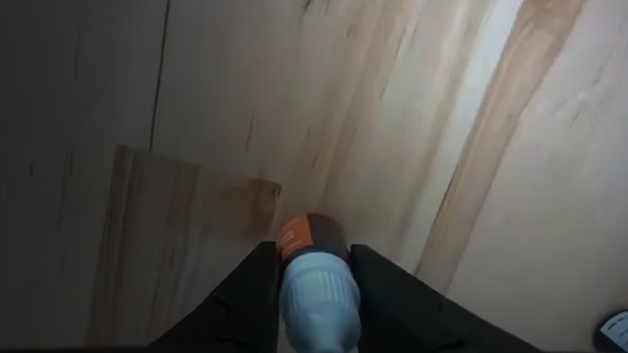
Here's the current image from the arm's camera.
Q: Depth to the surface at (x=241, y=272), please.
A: 8.5 centimetres.
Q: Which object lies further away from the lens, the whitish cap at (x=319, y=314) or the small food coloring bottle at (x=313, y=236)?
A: The small food coloring bottle.
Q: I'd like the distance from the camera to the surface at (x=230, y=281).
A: 8.0 centimetres.
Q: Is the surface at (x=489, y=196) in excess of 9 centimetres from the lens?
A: Yes.
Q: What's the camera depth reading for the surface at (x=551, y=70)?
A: 11.2 centimetres.
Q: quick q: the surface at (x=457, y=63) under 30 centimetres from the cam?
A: Yes.
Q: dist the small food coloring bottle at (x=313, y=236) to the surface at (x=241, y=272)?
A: 1.9 centimetres.
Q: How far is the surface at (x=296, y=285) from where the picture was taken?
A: 8.1 centimetres.
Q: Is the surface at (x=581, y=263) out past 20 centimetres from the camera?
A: No.
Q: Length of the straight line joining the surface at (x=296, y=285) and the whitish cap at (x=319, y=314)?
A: 0.8 centimetres.
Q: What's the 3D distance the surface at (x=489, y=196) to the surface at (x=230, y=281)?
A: 7.5 centimetres.
